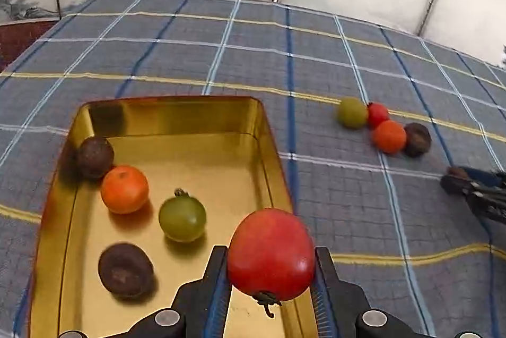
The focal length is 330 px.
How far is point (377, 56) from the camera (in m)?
0.53
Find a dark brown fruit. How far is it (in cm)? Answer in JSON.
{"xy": [124, 267], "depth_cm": 19.9}
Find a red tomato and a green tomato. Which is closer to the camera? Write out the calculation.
Red tomato: at (271, 248), depth ≈ 10.0 cm
Green tomato: at (183, 212), depth ≈ 23.0 cm
Compare the depths: 10.0 < 23.0
Answer: red tomato
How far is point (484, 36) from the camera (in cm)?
87.2
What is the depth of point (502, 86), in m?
0.60
